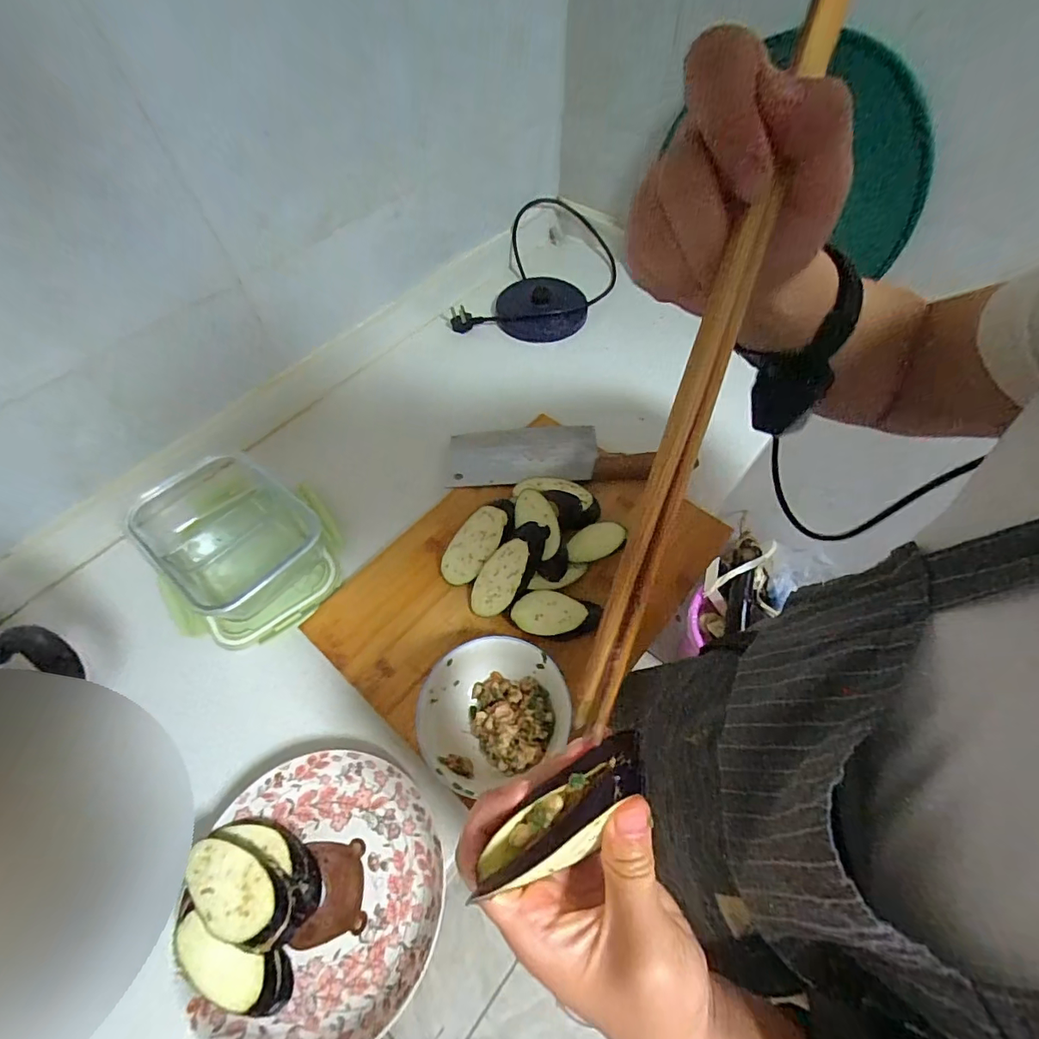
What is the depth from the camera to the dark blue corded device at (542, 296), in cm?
81.7
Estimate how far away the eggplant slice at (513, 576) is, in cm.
51.2
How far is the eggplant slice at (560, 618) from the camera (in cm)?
50.6
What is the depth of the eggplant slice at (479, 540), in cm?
52.8
